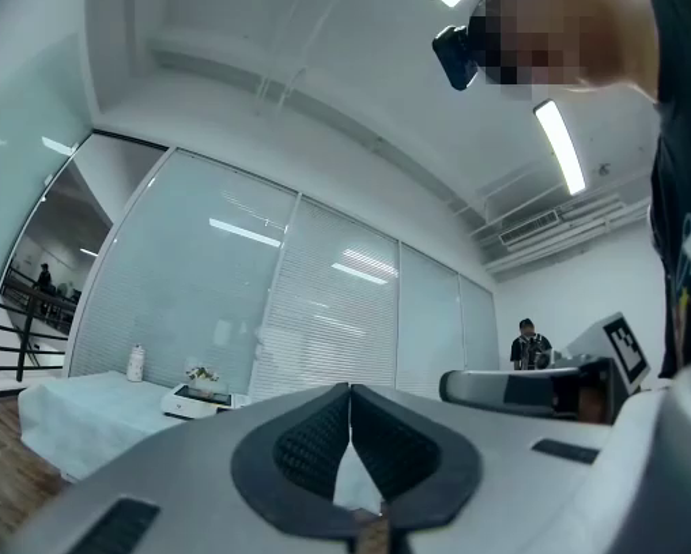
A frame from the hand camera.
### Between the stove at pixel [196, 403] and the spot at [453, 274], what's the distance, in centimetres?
281.7 cm

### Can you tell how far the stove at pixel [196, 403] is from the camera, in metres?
0.569 m

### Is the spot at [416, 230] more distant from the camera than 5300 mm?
no

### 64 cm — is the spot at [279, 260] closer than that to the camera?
no

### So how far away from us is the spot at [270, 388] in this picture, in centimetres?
109.5 cm

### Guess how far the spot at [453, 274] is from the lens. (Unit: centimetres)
252.4 cm

